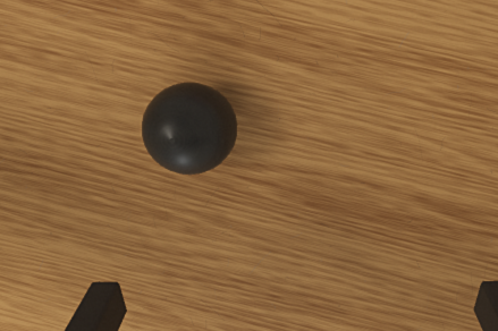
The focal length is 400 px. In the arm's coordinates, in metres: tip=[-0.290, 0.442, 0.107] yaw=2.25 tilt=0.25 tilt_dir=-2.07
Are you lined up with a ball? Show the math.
Ball: at (190, 128)
Spot straight below the gripper: (316, 189)
Error right in the picture: about -0.047 m
Error up in the picture: about 0.039 m
Picture right, in the arm's axes = (cos(yaw), sin(yaw)) = (cos(2.25), sin(2.25)) = (-0.628, 0.778)
Picture up, in the arm's axes = (-sin(yaw), cos(yaw)) = (-0.778, -0.628)
Move = error right * picture right + error up * picture up = -0.047 * (-0.628, 0.778) + 0.039 * (-0.778, -0.628) = (-0.001, -0.061) m
Goal = tip + move = (-0.290, 0.442) + (-0.001, -0.061) = (-0.291, 0.381) m
Distance to move = sqrt((-0.001)^2 + (-0.061)^2) = 0.061 m
Lined up (within 0.02 m)? 0.061 >= 0.02, so no
